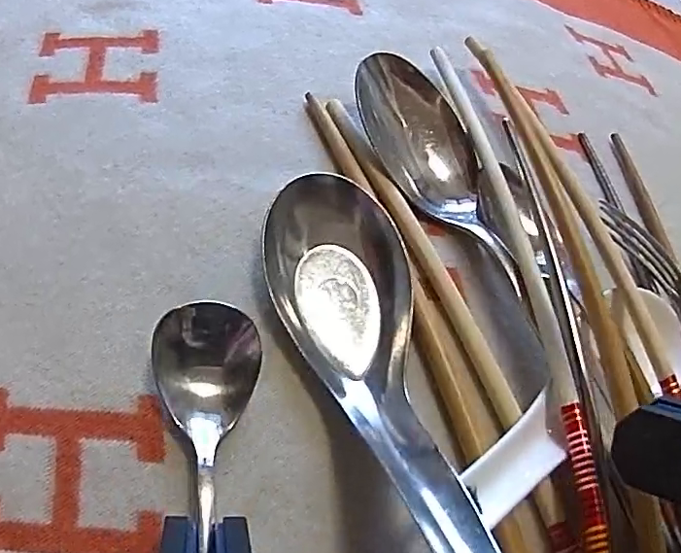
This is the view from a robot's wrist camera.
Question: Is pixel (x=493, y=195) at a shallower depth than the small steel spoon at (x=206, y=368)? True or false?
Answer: False.

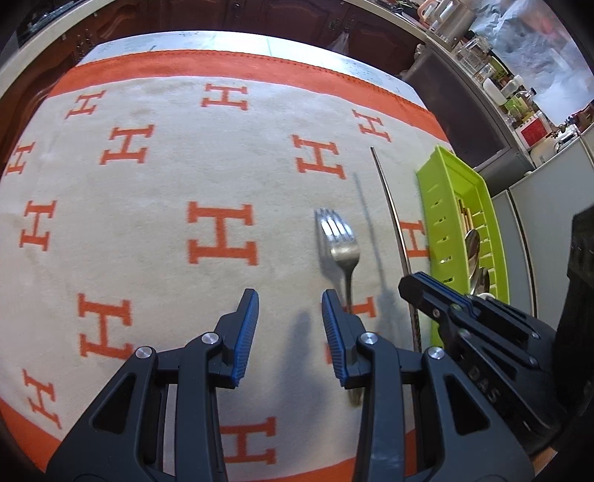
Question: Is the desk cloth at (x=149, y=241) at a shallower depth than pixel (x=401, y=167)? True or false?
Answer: True.

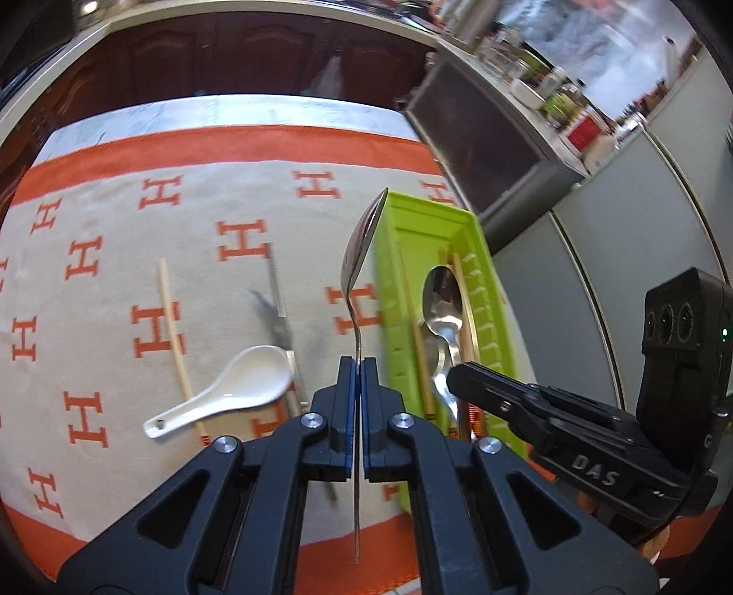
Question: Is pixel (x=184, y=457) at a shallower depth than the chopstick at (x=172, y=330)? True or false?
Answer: True.

